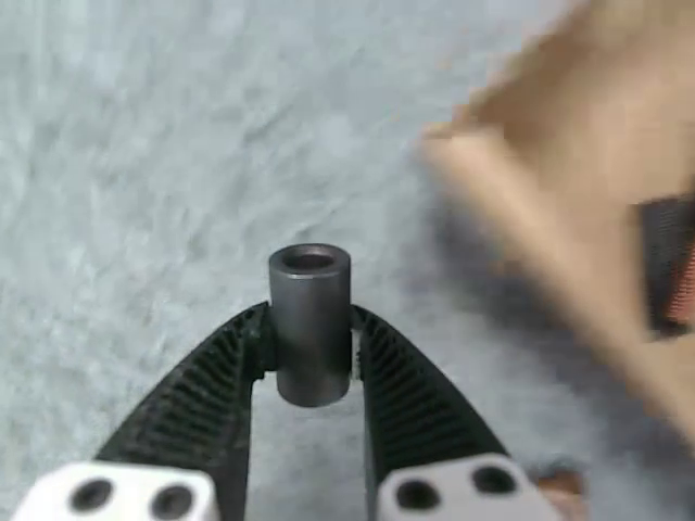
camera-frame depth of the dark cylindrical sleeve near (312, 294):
116 millimeters
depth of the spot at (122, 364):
169 millimeters
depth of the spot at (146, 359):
168 millimeters
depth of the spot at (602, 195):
164 millimeters
